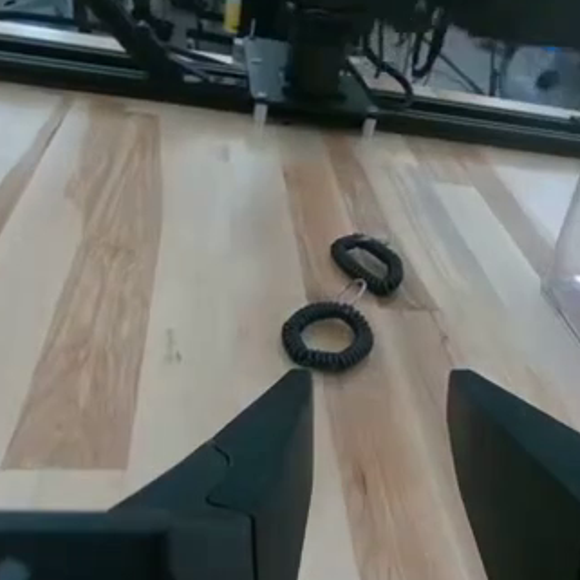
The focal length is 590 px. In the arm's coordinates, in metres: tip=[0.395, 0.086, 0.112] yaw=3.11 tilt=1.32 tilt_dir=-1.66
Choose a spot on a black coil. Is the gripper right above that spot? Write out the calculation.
Black coil: at (382, 284)
Going straight down, the gripper lands: below the image
Offset right in the image: about 0.048 m
Offset up in the image: about 0.219 m
Image right, in the arm's axes = (cos(yaw), sin(yaw)) = (cos(3.11), sin(3.11)) = (-1.000, 0.032)
Image up, in the arm's axes = (-sin(yaw), cos(yaw)) = (-0.032, -1.000)
Move = offset right * image right + offset up * image up = 0.048 * (-1.000, 0.032) + 0.219 * (-0.032, -1.000) = (-0.055, -0.217) m
Target = tip + move = (0.395, 0.086) + (-0.055, -0.217) = (0.340, -0.131) m
Length of the move = sqrt((-0.055)^2 + (-0.217)^2) = 0.224 m
Lined up (within 0.02 m)? 0.224 >= 0.02, so no
